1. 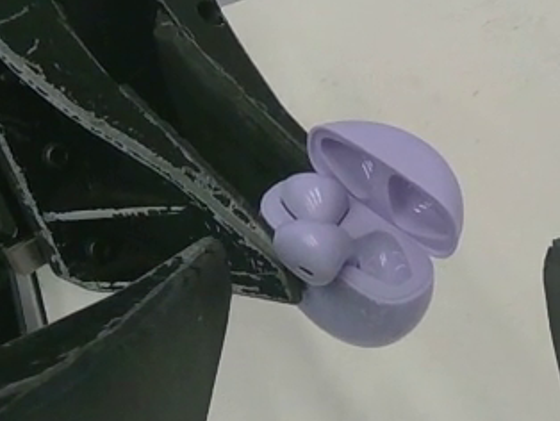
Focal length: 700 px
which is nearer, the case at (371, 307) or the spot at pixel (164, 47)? the case at (371, 307)
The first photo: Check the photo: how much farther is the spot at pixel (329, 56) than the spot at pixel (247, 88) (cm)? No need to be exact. approx. 41 cm
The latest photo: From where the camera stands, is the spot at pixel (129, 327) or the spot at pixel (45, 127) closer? the spot at pixel (129, 327)
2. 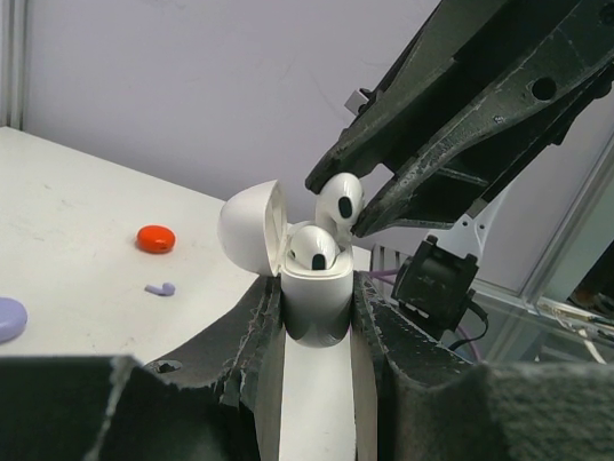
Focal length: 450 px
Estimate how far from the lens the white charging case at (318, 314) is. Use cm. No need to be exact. approx. 12 cm
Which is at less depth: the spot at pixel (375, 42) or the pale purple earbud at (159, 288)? the pale purple earbud at (159, 288)
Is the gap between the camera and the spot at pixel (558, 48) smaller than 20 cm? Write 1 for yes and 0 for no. 1
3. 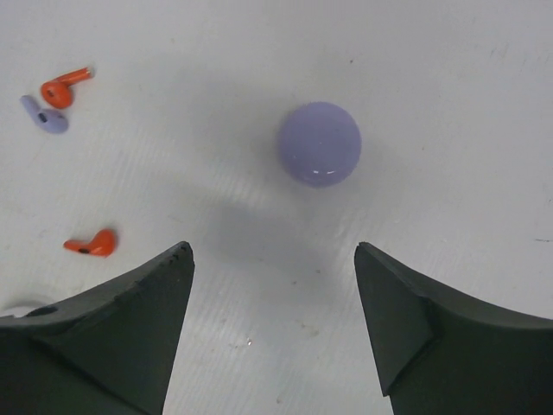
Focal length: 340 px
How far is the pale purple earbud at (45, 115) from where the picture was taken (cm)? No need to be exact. approx. 20 cm
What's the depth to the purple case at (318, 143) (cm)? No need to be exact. approx. 19 cm
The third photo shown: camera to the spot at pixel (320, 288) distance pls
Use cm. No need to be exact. approx. 21 cm
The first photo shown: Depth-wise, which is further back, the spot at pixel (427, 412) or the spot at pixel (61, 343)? the spot at pixel (427, 412)
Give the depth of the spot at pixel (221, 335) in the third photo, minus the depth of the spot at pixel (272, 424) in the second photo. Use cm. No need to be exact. 11 cm
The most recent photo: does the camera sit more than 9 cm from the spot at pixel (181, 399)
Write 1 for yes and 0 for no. 1
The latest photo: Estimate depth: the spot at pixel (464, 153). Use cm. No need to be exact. approx. 21 cm
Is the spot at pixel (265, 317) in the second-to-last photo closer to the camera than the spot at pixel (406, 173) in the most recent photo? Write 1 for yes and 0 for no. 1
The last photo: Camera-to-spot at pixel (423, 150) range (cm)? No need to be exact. approx. 21 cm
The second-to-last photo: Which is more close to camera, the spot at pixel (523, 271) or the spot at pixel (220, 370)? the spot at pixel (220, 370)
